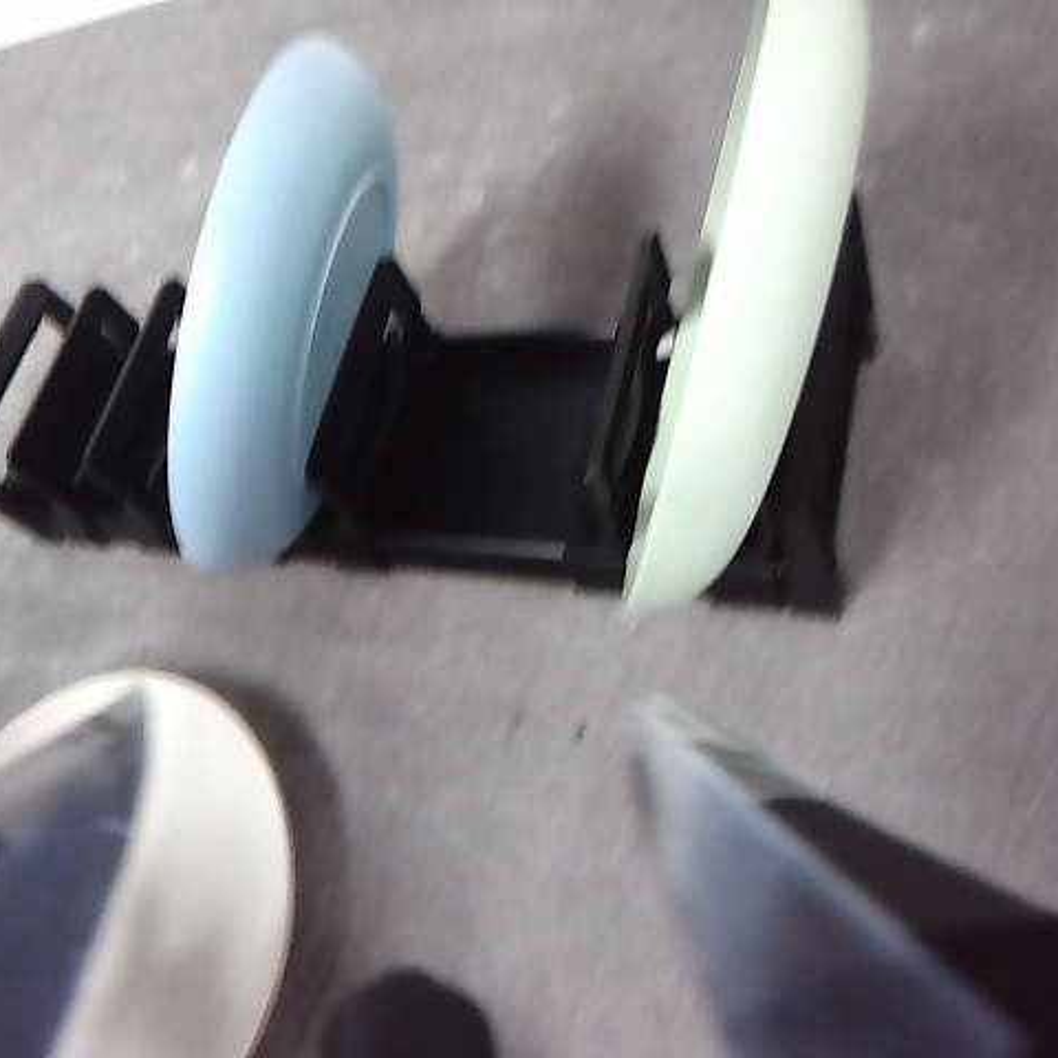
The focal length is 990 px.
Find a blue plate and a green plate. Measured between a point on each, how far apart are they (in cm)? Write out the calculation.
Blue plate: pixel (276, 309), depth ~ 29.0 cm
Green plate: pixel (750, 289), depth ~ 20.8 cm
Difference in the image plane ~ 11.0 cm
Depth difference = 29.0 - 20.8 = 8.2 cm
Distance = sqrt(difference in the image plane**2 + depth difference**2) = sqrt(11.0**2 + 8.2**2) = 13.7 cm
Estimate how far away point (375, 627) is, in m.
0.418
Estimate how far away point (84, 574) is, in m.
0.517
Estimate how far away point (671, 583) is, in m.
0.265
